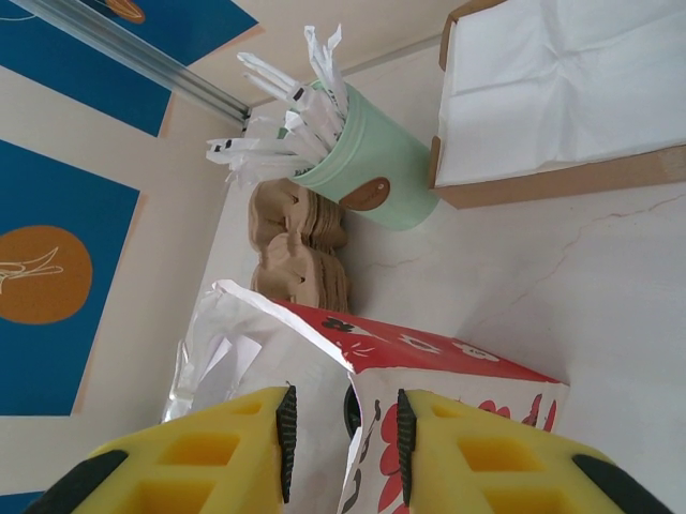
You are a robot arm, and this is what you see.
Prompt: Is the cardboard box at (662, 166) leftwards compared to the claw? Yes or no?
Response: no

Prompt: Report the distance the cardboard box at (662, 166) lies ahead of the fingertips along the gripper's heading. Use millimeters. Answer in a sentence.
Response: Along where the gripper points, the separation between its tips and the cardboard box at (662, 166) is 229 millimeters.

